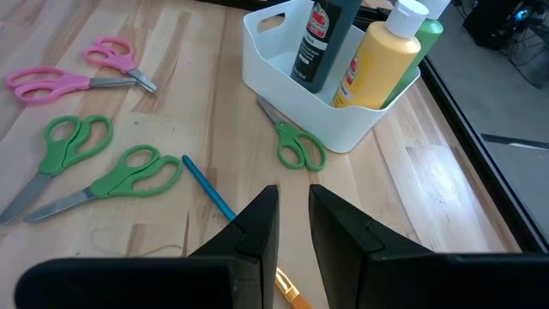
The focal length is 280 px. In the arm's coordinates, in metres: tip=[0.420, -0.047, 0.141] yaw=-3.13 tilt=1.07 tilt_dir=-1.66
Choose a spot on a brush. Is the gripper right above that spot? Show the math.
Brush: at (208, 186)
Going straight down, the gripper lands at: (252, 299)
Gap right in the picture: about -0.048 m
Gap up in the picture: about 0.095 m
Picture right, in the arm's axes = (cos(yaw), sin(yaw)) = (cos(-3.13), sin(-3.13)) = (-1.000, -0.012)
Picture up, in the arm's axes = (-sin(yaw), cos(yaw)) = (0.012, -1.000)
Move = gap right * picture right + gap up * picture up = -0.048 * (-1.000, -0.012) + 0.095 * (0.012, -1.000) = (0.049, -0.094) m
New position = tip + move = (0.420, -0.047) + (0.049, -0.094) = (0.469, -0.141) m
Distance to move = sqrt(0.049^2 + (-0.094)^2) = 0.106 m
Lined up (within 0.02 m)? 0.106 >= 0.02, so no
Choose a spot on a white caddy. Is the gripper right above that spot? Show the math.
White caddy: at (283, 94)
Going straight down, the gripper lands at: (252, 299)
Gap right in the picture: about 0.022 m
Gap up in the picture: about 0.214 m
Picture right, in the arm's axes = (cos(yaw), sin(yaw)) = (cos(-3.13), sin(-3.13)) = (-1.000, -0.012)
Picture up, in the arm's axes = (-sin(yaw), cos(yaw)) = (0.012, -1.000)
Move = gap right * picture right + gap up * picture up = 0.022 * (-1.000, -0.012) + 0.214 * (0.012, -1.000) = (-0.019, -0.214) m
New position = tip + move = (0.420, -0.047) + (-0.019, -0.214) = (0.401, -0.261) m
Distance to move = sqrt((-0.019)^2 + (-0.214)^2) = 0.215 m
Lined up (within 0.02 m)? 0.215 >= 0.02, so no
